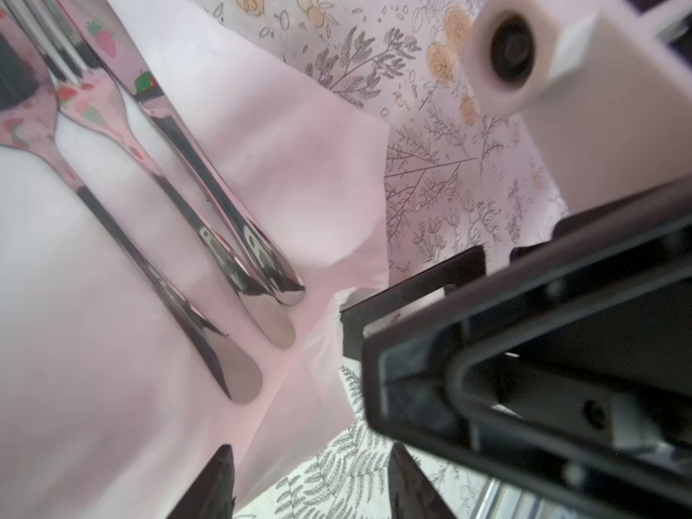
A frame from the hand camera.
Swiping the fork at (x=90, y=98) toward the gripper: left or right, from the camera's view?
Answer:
right
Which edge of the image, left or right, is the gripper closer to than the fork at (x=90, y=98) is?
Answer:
right
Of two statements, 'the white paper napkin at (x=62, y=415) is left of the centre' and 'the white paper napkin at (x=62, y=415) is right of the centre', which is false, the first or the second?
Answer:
the second
